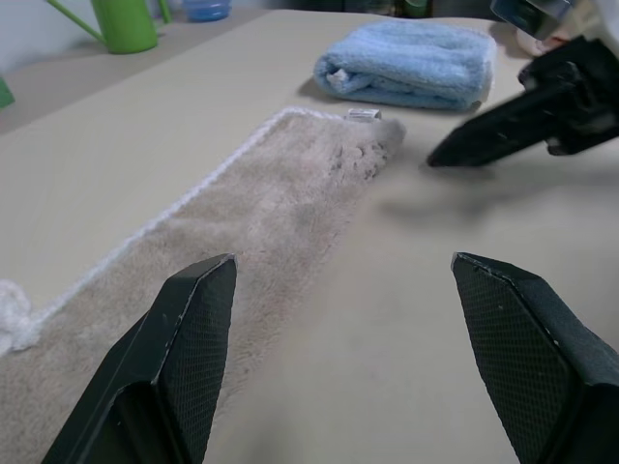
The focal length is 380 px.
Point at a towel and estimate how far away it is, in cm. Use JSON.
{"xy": [394, 62], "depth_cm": 33.2}
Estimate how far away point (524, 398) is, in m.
0.070
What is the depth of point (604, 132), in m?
0.208
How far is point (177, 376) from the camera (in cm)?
6.3
